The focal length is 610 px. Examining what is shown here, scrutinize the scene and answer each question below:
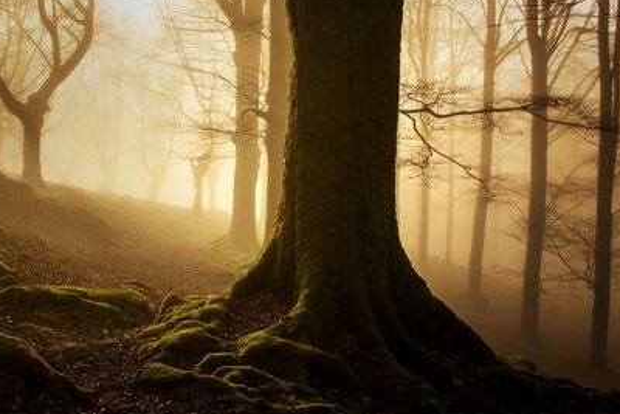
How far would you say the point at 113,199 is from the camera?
27944 mm

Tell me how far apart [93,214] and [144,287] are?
32.5ft

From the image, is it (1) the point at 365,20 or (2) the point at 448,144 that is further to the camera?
(2) the point at 448,144

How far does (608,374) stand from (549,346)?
3.15 meters

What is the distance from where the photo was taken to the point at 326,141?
6.24 metres

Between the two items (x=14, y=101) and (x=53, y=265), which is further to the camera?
(x=14, y=101)

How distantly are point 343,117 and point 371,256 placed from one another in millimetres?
1465

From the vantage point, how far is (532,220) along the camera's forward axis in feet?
57.7

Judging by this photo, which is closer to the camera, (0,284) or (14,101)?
(0,284)

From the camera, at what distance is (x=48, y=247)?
12.5 metres

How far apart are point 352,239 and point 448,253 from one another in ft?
82.7

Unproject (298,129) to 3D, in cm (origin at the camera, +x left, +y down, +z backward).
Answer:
(12, -83, -648)

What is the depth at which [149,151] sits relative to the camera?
54400 millimetres

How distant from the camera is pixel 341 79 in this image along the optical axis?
6203mm

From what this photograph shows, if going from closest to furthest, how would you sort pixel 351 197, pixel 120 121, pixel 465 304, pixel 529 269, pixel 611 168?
pixel 351 197, pixel 611 168, pixel 529 269, pixel 465 304, pixel 120 121

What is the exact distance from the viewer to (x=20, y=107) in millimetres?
18800

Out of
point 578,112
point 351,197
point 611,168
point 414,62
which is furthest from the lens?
point 414,62

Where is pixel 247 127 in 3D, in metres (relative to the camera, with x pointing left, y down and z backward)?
(1.60, -2.04, -15.68)

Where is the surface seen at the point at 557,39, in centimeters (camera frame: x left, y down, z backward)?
(-721, -488, -1721)

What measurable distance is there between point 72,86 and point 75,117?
13.4ft

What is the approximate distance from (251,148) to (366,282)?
14.9 m

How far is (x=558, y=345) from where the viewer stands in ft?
61.8

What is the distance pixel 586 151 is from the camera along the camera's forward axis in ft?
139
